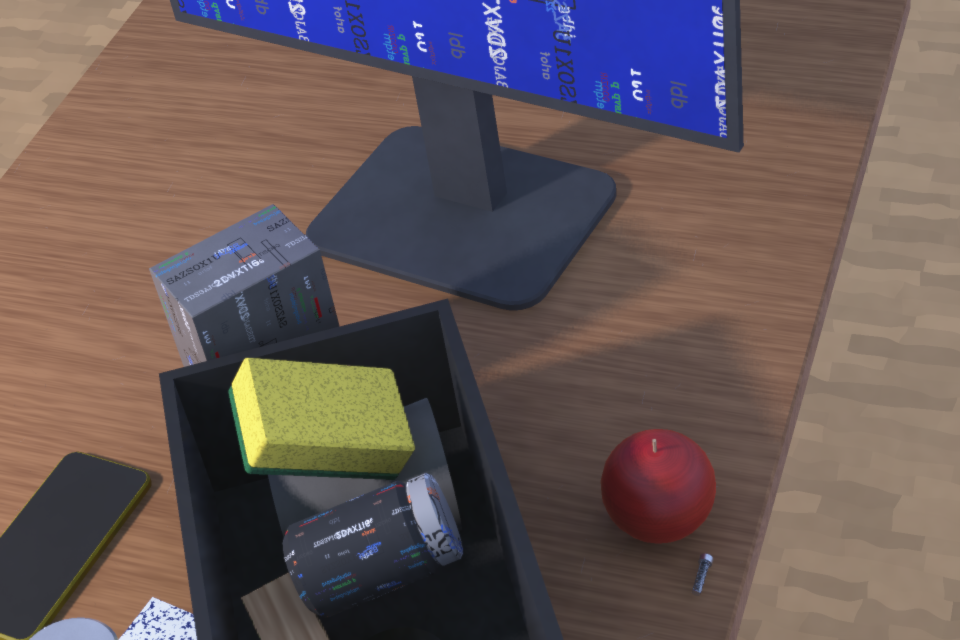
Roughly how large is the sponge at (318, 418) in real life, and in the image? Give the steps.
True size ≈ 11.0 cm
Endpoints: (233, 415), (407, 422)
Apparent size = √((407 - 233)² + (422 - 415)²) = 174 px
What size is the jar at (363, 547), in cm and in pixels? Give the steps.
True size ≈ 10.4 cm
Endpoints: (291, 578), (451, 512)
Apparent size = √((451 - 291)² + (578 - 512)²) = 173 px
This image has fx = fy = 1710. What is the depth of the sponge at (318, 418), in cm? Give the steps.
Distance from the camera = focal length · true size / apparent size = 1710 · 11.0 / 174 = 108.1 cm
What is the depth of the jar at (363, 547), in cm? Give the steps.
Distance from the camera = focal length · true size / apparent size = 1710 · 10.4 / 173 = 102.8 cm
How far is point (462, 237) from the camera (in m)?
1.368
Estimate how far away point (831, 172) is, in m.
1.382
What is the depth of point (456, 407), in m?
1.215
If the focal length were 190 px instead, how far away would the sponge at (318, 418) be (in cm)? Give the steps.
Distance from the camera = focal length · true size / apparent size = 190 · 11.0 / 174 = 12.0 cm
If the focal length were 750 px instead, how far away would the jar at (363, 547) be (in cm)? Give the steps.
Distance from the camera = focal length · true size / apparent size = 750 · 10.4 / 173 = 45.1 cm
